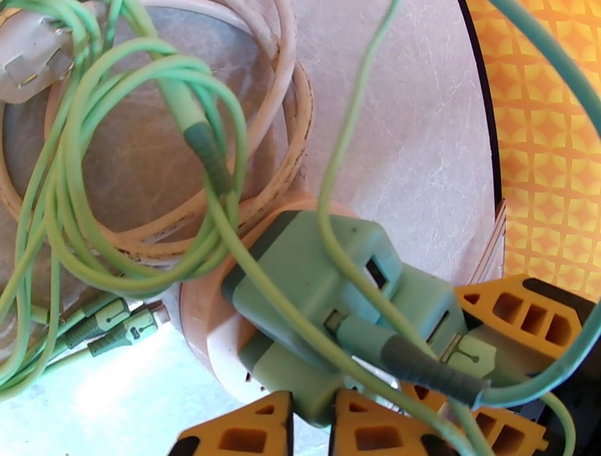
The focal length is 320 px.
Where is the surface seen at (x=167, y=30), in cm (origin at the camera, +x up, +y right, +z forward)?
(7.9, -5.0, 8.9)

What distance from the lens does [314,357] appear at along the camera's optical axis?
87 mm

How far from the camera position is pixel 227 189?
0.328ft

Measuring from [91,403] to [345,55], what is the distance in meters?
0.211

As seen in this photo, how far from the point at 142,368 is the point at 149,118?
3.94 inches

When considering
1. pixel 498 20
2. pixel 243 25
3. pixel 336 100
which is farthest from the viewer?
pixel 498 20

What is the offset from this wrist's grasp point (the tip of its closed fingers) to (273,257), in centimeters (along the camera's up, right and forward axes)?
(4.3, -1.2, 1.7)

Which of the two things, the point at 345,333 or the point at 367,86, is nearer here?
the point at 345,333

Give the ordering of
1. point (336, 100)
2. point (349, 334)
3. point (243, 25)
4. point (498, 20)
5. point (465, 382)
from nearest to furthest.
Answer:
point (465, 382)
point (349, 334)
point (243, 25)
point (336, 100)
point (498, 20)

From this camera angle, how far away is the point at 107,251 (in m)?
0.076

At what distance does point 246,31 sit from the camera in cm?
10.7

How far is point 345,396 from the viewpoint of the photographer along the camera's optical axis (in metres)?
0.082

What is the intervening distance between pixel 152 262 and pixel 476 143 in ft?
1.146

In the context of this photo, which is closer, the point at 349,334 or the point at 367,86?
the point at 349,334

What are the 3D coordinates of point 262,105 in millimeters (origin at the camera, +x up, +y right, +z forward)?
(54, -15, 116)

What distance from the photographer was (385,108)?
182 millimetres

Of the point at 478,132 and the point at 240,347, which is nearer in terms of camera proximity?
the point at 240,347

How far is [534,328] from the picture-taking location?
9.0cm

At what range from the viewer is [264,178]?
0.138 meters

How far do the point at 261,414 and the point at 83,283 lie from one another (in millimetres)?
77

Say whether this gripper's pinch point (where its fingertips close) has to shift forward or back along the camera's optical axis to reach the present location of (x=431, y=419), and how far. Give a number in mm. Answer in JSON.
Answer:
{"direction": "back", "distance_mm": 28}

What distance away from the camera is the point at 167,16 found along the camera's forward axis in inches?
3.39

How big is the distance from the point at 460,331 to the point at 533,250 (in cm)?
58.3

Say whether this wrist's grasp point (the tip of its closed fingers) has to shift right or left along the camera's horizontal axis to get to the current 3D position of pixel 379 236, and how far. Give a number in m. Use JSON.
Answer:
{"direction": "right", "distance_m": 0.022}

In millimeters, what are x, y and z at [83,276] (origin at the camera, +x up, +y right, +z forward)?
(-10, -61, 72)

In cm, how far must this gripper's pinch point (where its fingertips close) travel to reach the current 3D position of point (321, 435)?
15.9

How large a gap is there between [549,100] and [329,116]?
43.5cm
